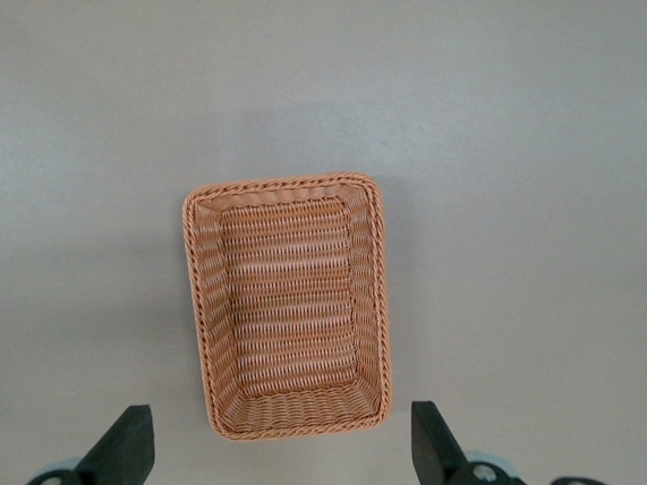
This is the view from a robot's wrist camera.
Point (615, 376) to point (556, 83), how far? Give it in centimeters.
43.0 centimeters
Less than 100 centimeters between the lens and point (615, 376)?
yes
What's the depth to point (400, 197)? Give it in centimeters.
59.6 centimeters
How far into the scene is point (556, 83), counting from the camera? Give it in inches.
23.0 inches
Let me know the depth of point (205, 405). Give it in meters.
0.621 meters
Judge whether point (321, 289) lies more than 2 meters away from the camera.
no
